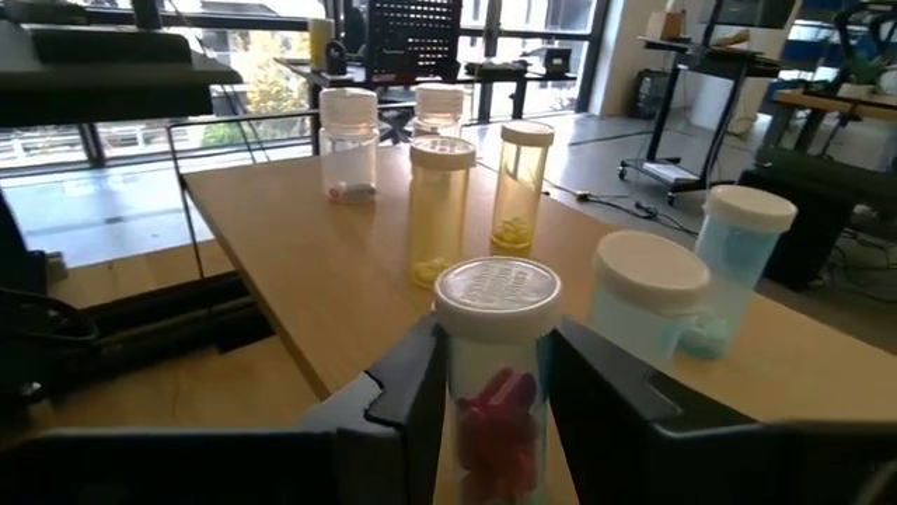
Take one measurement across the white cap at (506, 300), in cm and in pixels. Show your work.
True span: about 2.5 cm
Edges: (435, 300), (558, 300)
Apparent span = 558 - 435 = 123 px
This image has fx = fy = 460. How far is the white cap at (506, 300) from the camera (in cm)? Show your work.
Depth = focal length * true span / apparent span = 460 * 2.5 / 123 = 9.3 cm
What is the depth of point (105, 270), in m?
0.436
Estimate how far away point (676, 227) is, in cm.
271.4
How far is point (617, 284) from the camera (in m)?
0.104
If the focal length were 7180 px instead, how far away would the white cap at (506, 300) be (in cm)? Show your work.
Depth = focal length * true span / apparent span = 7180 * 2.5 / 123 = 145.9 cm
